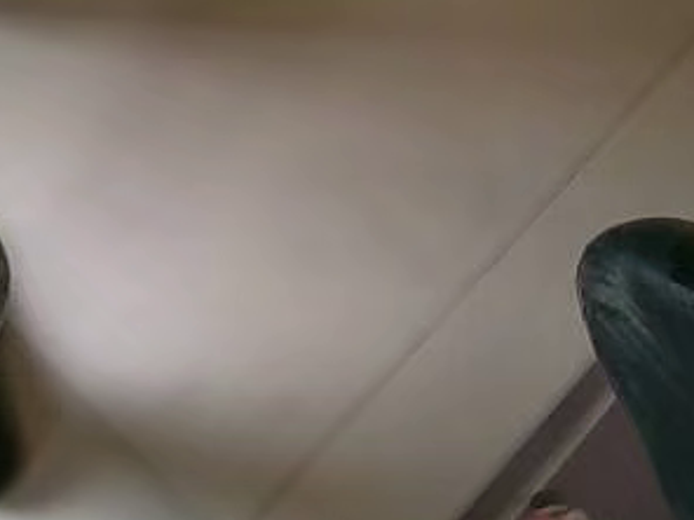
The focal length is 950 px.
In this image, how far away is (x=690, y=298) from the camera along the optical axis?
3.34 inches

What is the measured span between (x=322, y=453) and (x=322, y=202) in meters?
0.178

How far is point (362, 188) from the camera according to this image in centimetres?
69.0

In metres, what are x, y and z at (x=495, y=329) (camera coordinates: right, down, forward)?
(0.108, 0.050, 0.730)

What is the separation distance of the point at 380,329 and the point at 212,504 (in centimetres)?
17.1

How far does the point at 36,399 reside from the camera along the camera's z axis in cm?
61.0

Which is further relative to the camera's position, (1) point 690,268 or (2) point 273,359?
(2) point 273,359

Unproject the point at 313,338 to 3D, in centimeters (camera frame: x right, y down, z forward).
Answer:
(-2.5, 5.5, 67.8)

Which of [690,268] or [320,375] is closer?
[690,268]

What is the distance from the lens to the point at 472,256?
2.370 feet

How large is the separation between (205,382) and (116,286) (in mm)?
92

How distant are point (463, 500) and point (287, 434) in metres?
0.147

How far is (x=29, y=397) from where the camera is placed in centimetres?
60.8

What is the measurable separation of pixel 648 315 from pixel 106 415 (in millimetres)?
577

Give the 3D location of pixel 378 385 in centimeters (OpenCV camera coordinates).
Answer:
(2.1, 8.9, 69.9)

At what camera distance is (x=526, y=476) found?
74.5 centimetres

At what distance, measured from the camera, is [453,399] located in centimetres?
72.1

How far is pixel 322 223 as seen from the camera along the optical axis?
678mm

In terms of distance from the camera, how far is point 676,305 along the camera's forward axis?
0.086 metres

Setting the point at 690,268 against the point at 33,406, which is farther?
the point at 33,406

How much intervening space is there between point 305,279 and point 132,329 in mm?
128
